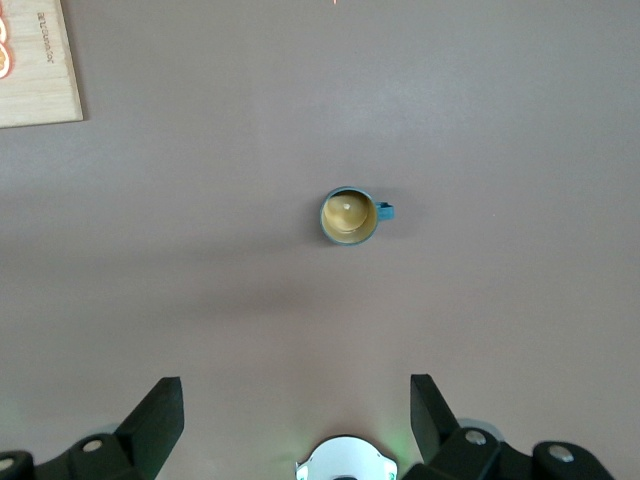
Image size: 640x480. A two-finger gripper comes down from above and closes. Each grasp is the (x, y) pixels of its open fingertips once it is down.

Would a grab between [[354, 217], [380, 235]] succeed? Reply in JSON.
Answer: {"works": true}

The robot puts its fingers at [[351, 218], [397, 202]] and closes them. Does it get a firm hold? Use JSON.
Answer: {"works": true}

